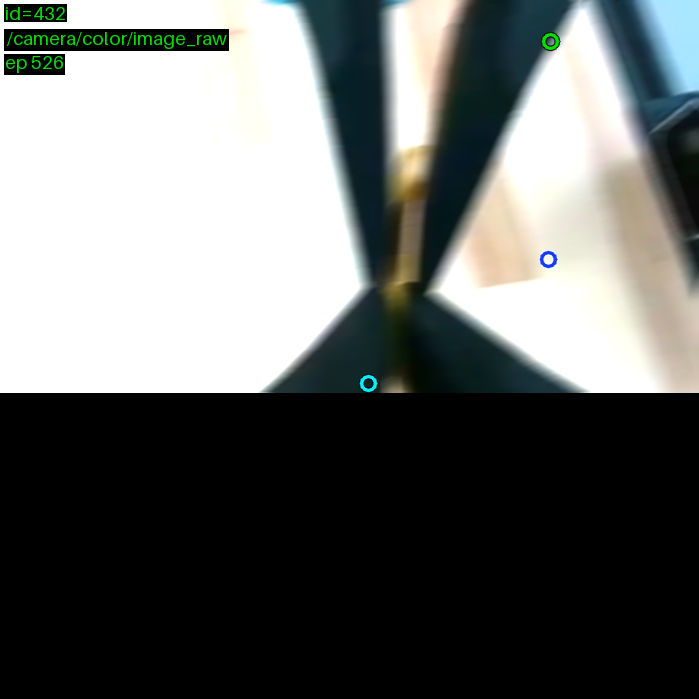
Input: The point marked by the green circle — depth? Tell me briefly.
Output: Roughly 8.5cm from the viewpoint.
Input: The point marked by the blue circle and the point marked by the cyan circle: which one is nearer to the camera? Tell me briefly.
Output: Should be the point marked by the cyan circle.
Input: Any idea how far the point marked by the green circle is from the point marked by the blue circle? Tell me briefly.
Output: Close to 13.7cm.
